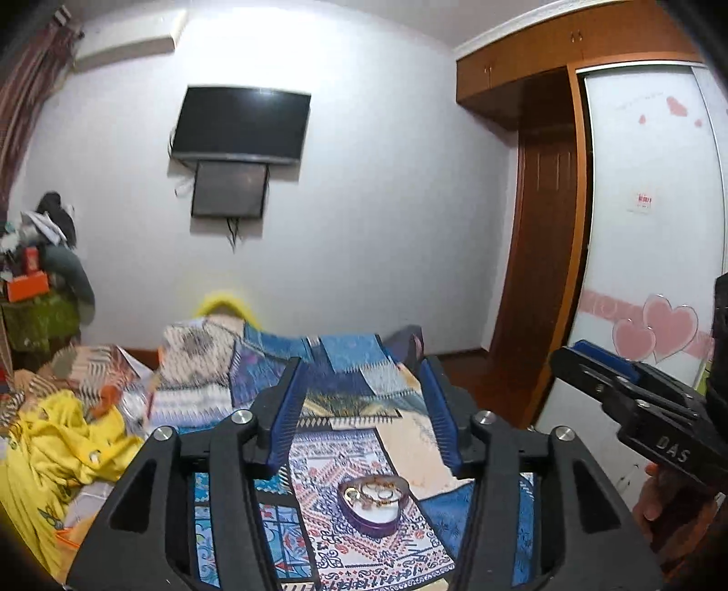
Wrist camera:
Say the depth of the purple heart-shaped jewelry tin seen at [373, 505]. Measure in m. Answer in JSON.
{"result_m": 0.30}
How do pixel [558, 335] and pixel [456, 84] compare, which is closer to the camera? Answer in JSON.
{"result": "pixel [558, 335]"}
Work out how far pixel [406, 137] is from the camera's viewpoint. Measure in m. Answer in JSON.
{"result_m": 1.61}
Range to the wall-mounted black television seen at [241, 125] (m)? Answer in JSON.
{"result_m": 1.18}
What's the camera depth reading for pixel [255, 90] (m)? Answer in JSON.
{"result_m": 1.14}
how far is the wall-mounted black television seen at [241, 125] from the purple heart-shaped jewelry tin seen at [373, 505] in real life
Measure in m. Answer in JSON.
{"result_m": 1.60}
